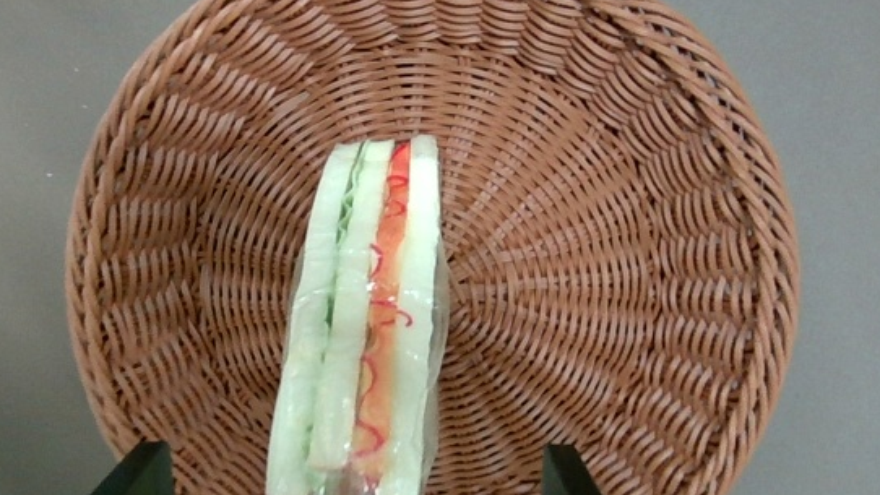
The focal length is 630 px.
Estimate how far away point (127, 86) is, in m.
0.25
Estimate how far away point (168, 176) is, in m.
0.27
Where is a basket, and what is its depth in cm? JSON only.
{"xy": [619, 228], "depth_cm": 28.1}
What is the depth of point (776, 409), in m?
0.31
